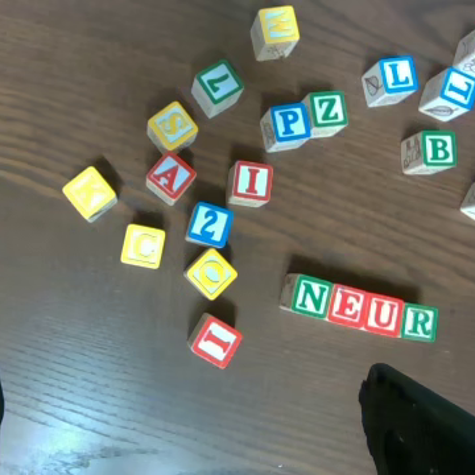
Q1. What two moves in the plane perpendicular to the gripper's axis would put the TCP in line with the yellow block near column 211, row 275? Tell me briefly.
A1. The gripper should go 2.6 centimeters right and 9.8 centimeters down.

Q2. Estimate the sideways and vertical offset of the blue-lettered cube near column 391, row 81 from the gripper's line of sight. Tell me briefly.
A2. Correction is 17.8 centimeters right and 3.3 centimeters up.

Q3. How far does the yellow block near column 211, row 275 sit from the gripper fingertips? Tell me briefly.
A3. approx 23.6 centimeters

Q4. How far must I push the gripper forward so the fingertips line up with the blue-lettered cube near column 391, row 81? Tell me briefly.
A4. That'd be 30.7 centimeters.

